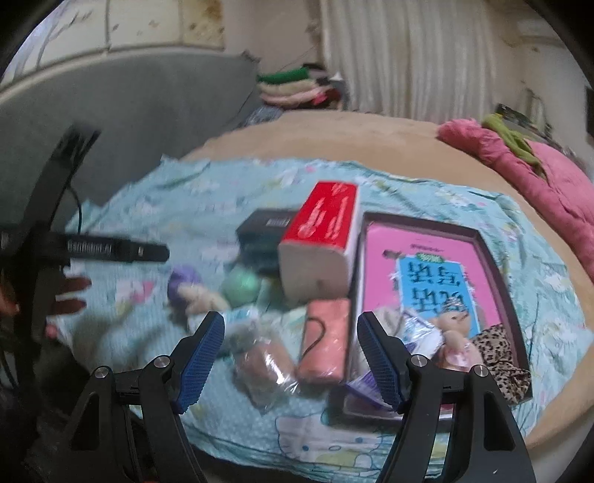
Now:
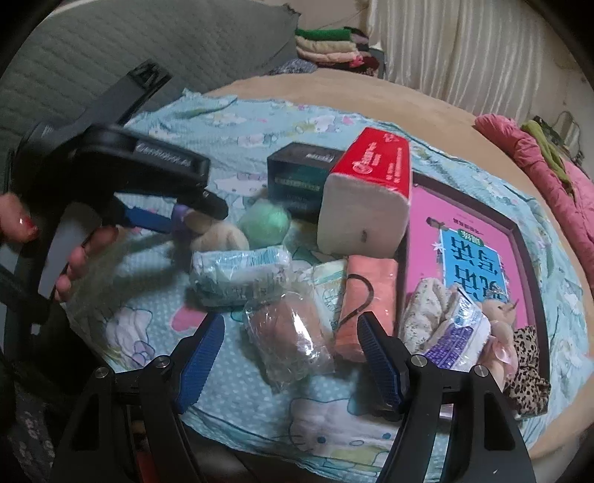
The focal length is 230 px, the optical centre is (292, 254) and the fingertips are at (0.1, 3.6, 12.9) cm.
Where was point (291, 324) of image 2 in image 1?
[263, 360]
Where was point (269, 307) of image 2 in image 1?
[248, 350]
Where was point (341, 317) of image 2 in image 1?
[303, 351]
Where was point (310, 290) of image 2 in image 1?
[279, 334]
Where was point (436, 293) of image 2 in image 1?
[387, 319]
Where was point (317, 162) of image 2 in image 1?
[274, 229]
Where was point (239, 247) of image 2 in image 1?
[220, 309]
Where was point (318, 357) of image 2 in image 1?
[287, 382]
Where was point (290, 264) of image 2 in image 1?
[260, 317]
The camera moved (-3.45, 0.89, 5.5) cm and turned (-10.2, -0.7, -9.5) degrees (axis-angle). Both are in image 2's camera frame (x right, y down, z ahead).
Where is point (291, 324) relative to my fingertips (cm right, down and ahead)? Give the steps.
Match in image 1: (263, 360)
Lens distortion: too large to triangulate
Depth ≈ 13.8 cm
Right of the camera ≈ -0.1 cm
Down from the camera ≈ 4.4 cm
Offset = (right, down, depth) − fingertips = (-0.1, 4.4, 13.8) − (0.1, 3.6, 12.9) = (-0.2, 0.8, 0.9) cm
If I closed now, would that point be between the fingertips? maybe
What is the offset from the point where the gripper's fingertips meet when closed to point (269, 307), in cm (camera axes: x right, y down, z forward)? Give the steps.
Match in image 1: (248, 350)
Lens distortion: too large to triangulate
Depth ≈ 15.0 cm
Right of the camera = (x − centre x) × depth ÷ focal length = (269 − 292) × 15.0 ÷ 230 = -1.5 cm
Down from the camera = (y − centre y) × depth ÷ focal length = (307 − 254) × 15.0 ÷ 230 = 3.5 cm
Offset = (right, down, depth) − fingertips = (-1.5, 3.5, 15.0) − (0.1, 3.6, 12.9) = (-1.6, -0.1, 2.1) cm
If I closed now, would that point be between the fingertips? no
